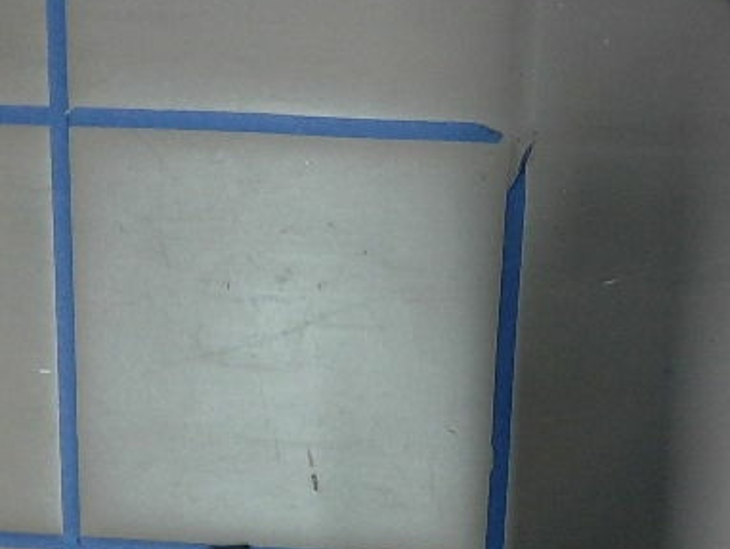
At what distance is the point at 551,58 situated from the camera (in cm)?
44.1

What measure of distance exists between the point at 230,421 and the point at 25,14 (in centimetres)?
23.8

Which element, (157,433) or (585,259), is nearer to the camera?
(585,259)

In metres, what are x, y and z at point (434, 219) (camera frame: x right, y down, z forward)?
(0.037, -0.029, 0.461)

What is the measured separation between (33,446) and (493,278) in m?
0.273

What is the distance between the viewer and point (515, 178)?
45.2 centimetres

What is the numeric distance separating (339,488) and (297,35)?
24.3 cm

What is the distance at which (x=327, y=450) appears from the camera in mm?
488

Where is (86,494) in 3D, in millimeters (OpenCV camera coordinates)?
(-155, 124, 510)

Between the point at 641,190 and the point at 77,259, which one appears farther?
the point at 77,259

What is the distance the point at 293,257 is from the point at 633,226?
0.587ft

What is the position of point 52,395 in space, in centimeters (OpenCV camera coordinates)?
(-17.2, 6.7, 50.3)

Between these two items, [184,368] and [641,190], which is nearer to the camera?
[641,190]

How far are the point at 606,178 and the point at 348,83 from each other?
5.56 inches

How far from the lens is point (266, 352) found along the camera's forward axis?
484mm

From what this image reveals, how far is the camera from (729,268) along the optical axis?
445 mm

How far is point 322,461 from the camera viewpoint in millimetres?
490

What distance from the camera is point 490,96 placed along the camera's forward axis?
44.7 centimetres

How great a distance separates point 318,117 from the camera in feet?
1.509

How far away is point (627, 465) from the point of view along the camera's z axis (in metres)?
0.468

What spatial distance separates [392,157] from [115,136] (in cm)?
14.6
